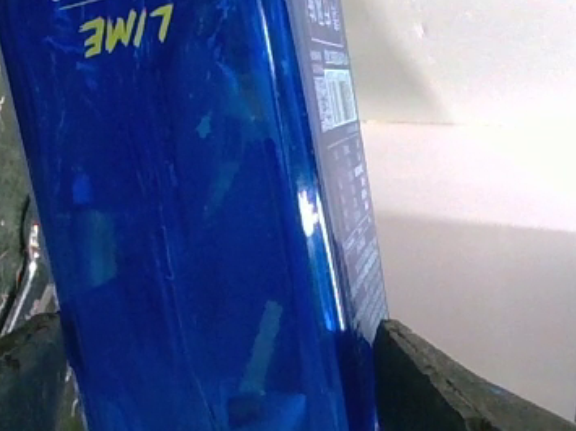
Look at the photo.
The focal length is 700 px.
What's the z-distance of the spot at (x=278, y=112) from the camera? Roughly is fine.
12 cm.

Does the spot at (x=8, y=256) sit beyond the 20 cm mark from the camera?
Yes.

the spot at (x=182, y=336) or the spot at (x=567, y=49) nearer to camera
The spot at (x=182, y=336).

